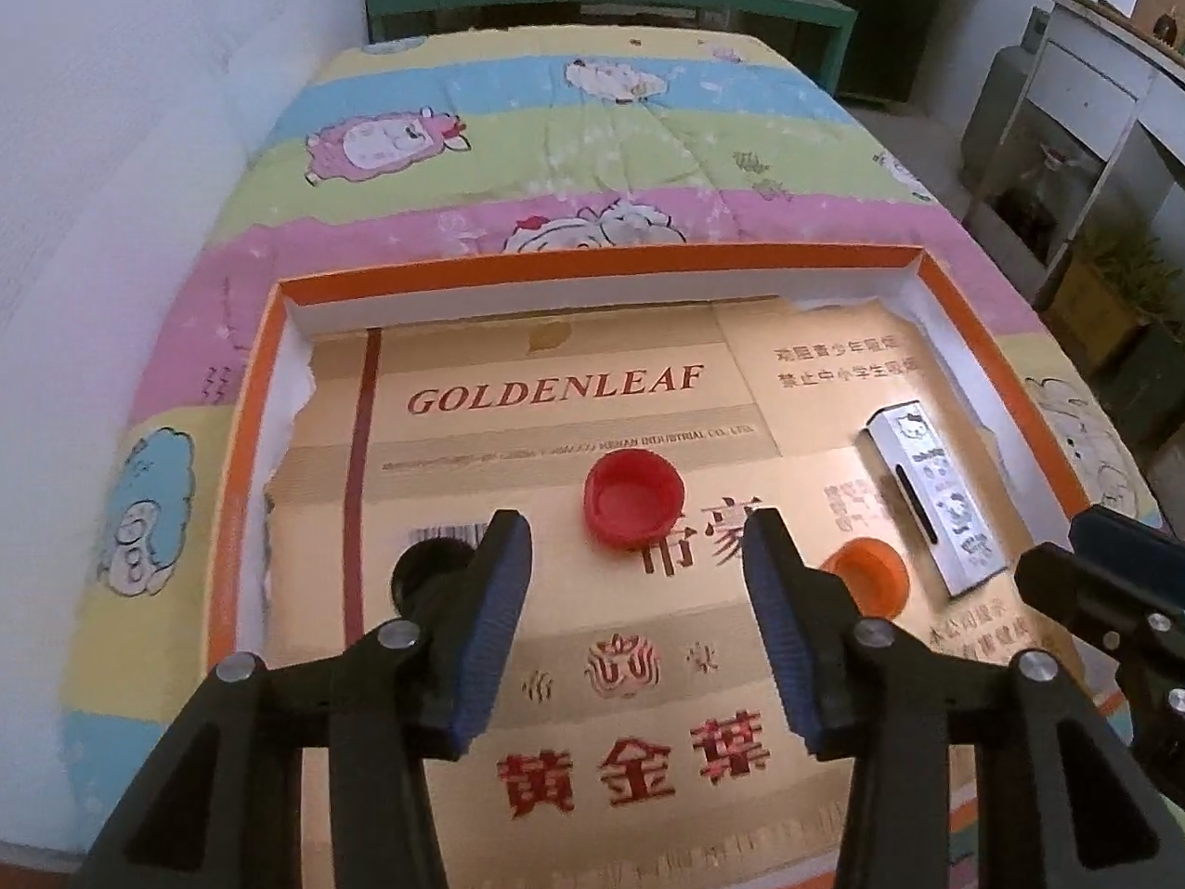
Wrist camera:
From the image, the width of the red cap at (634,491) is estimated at 0.03 meters.
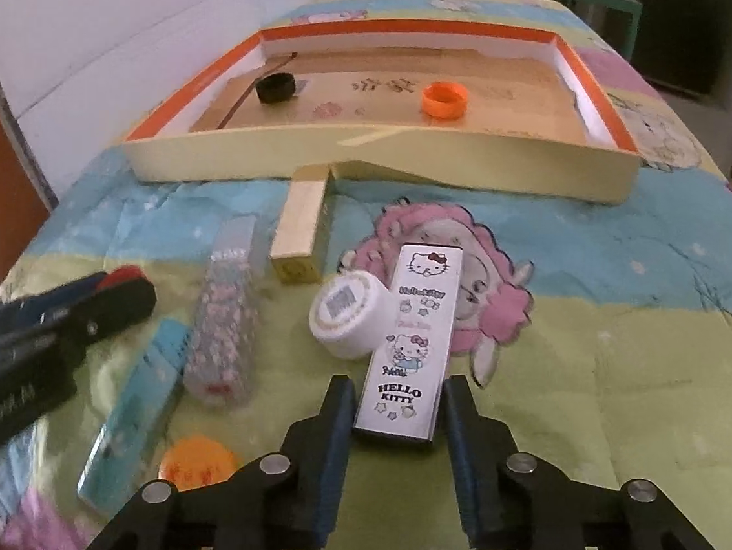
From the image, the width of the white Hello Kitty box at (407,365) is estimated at 0.02 meters.
